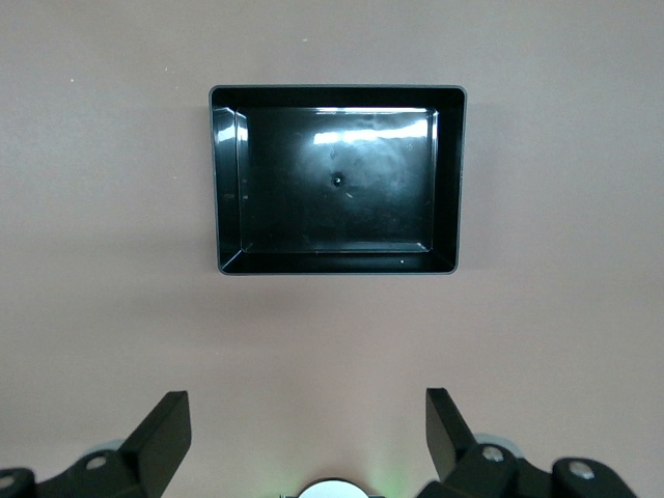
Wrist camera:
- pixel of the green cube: Can't see any green cube
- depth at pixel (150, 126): 23.4 inches
